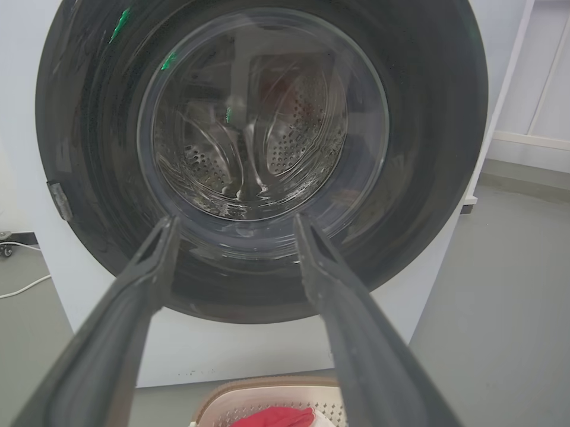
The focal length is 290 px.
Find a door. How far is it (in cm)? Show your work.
Position in the image: (103, 148)
Edge pixels: (42, 161), (475, 161)
Apparent size = 475 − 42 = 433 px
Real size ≈ 48.7 cm
Distance from the camera = focal length × real size ÷ apparent size = 290 × 48.7 ÷ 433 = 32.6 cm
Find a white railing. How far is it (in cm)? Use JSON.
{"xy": [551, 142], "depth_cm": 129.4}
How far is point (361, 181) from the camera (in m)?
0.396
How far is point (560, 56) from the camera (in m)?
1.171
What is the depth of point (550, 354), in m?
0.604
